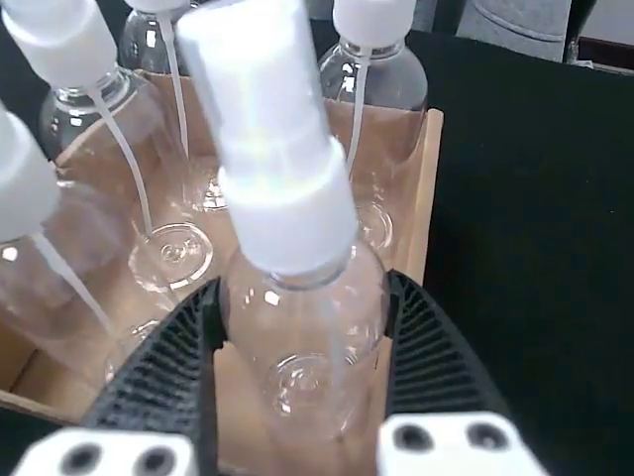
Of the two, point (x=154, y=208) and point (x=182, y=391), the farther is point (x=154, y=208).
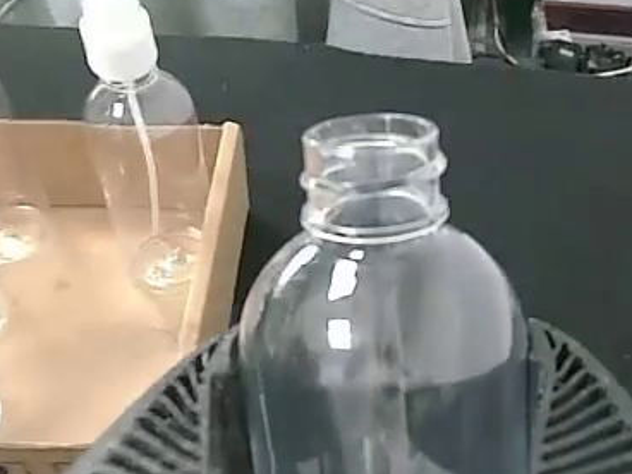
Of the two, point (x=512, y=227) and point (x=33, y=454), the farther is point (x=512, y=227).
